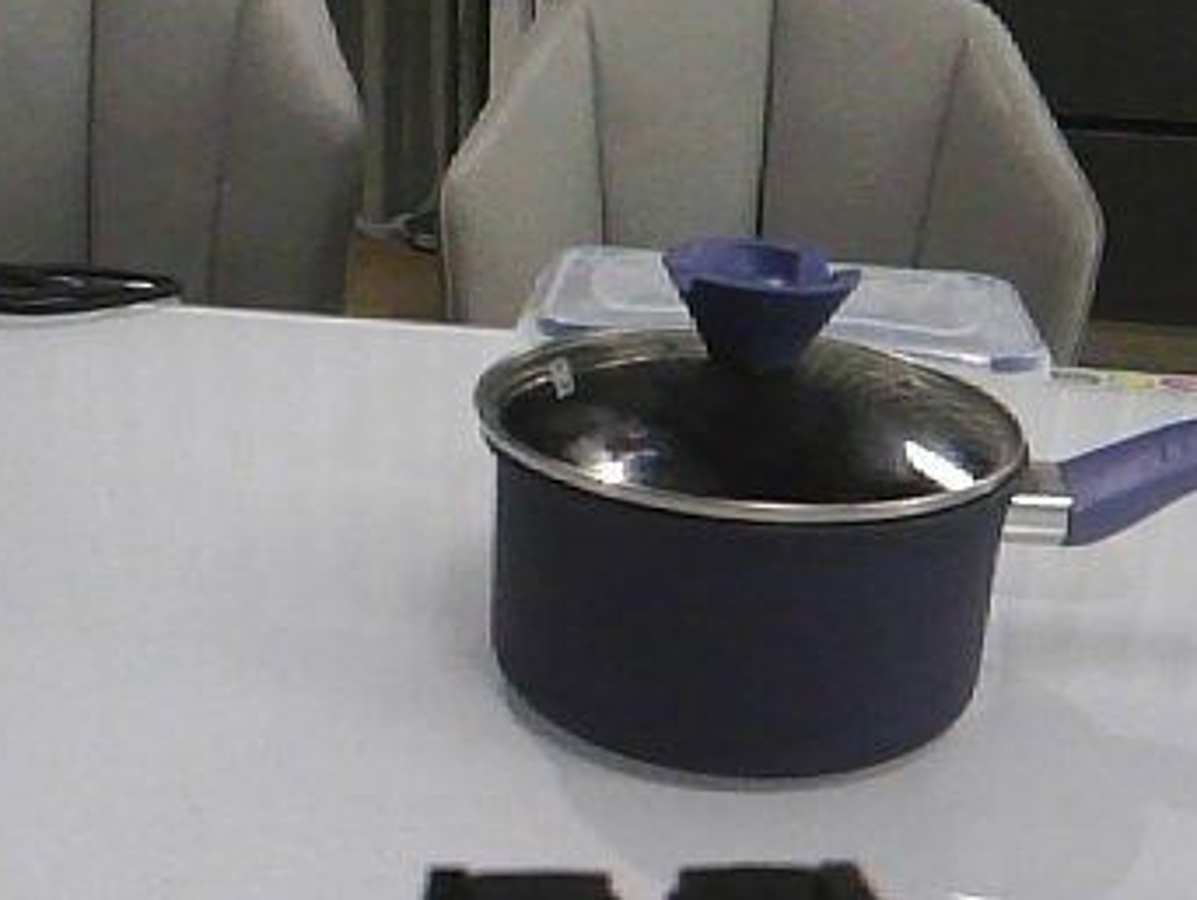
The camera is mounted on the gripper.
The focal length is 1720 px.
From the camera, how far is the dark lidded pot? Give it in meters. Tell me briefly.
0.473 m from the camera.

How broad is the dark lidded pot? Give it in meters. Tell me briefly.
Approximately 0.153 m.

